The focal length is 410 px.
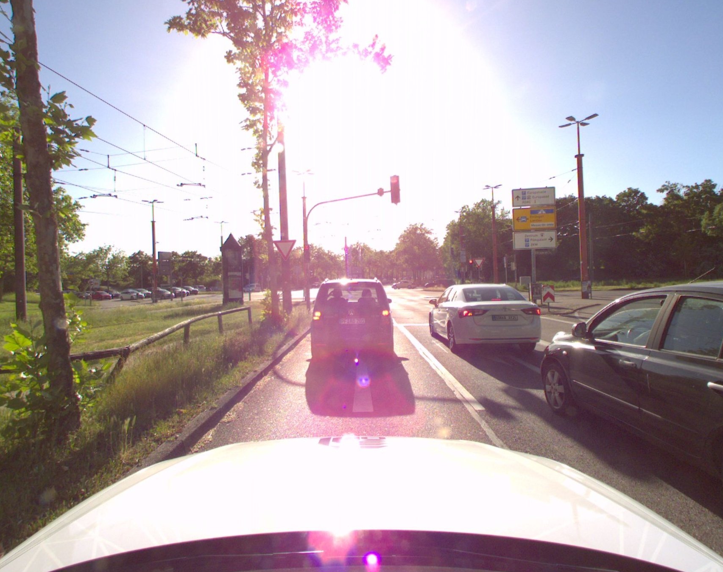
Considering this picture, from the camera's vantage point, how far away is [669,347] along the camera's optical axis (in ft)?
11.3

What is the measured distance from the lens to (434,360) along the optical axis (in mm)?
8010

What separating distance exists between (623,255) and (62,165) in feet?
246

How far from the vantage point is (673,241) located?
63000mm

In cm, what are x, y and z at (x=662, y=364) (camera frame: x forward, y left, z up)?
(319, -225, -58)

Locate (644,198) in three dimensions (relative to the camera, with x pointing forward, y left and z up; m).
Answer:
(65.85, -43.93, 13.40)

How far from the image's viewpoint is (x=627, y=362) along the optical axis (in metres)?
3.55

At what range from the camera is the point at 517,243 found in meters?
22.6

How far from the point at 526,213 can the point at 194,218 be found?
59.1ft

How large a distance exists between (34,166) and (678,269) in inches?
2987

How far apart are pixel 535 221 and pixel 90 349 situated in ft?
68.8

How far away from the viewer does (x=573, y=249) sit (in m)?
72.8

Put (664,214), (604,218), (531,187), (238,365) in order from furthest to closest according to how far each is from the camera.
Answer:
(664,214)
(604,218)
(531,187)
(238,365)

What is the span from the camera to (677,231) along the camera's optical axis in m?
63.2

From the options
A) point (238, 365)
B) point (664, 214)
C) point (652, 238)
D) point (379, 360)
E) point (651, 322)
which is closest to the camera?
point (651, 322)

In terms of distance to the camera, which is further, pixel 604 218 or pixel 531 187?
pixel 604 218

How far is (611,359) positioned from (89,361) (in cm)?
483

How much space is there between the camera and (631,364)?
356 centimetres

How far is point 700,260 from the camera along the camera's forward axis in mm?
60569

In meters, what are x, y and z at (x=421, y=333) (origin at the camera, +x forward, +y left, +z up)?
(12.21, -1.72, -1.39)

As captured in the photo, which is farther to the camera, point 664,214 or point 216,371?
point 664,214

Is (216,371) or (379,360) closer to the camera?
(216,371)

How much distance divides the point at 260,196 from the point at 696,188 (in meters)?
78.1
